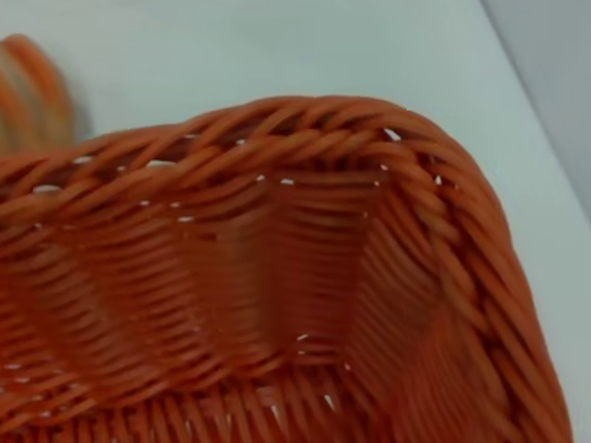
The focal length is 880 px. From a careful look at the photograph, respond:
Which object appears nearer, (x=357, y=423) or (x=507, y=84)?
(x=357, y=423)

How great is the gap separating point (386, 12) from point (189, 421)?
0.247 meters

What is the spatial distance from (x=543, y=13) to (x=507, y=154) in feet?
0.222

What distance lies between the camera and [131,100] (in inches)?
15.58

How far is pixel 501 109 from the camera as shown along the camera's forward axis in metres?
0.430

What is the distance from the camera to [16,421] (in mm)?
299

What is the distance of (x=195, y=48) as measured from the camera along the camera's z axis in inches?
16.50

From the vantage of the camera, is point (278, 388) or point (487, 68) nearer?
point (278, 388)

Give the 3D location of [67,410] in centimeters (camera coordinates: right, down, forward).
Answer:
(-7.6, 6.3, 30.3)

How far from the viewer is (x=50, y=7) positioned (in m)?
0.415

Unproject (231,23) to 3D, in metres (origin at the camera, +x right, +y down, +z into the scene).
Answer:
(-0.032, -0.098, 0.432)

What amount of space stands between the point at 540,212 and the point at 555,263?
27 mm

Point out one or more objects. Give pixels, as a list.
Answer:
- basket (214, 327)

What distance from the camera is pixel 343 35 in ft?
1.453

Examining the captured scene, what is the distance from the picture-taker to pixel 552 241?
0.392 meters

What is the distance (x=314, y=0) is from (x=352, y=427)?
0.234m

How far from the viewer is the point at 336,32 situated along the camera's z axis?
443 mm
